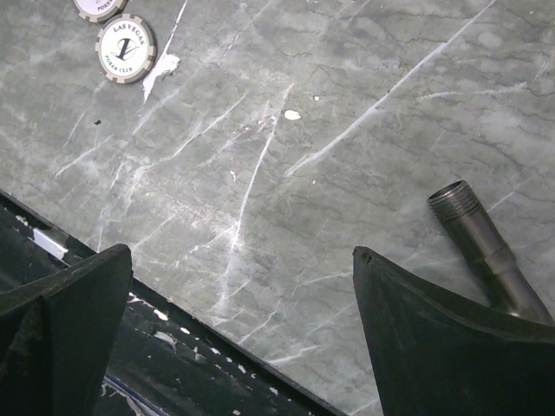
[request] Along the camera's optical axis, how much farther is the point at column 133, row 290 than the point at column 431, row 71?
[reply] The gap is 5.0 cm.
[request] Along the camera's optical axis, how much farther is the point at column 66, row 22 than the point at column 48, row 323?
[reply] The gap is 13.8 cm.
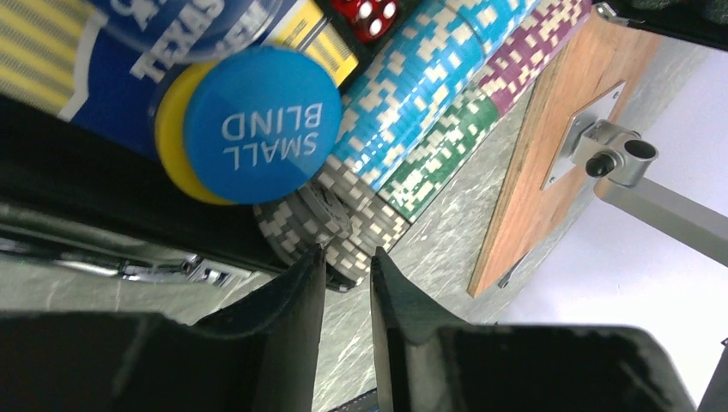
[request] Along the camera's optical axis, how much farther is the point at column 496, row 313 than the point at column 181, row 170?
[reply] The gap is 68.5 cm.
[request] Along the camera's optical axis, how much farther is the point at column 409, row 197 than the point at column 293, row 39?
[reply] The gap is 6.4 cm.
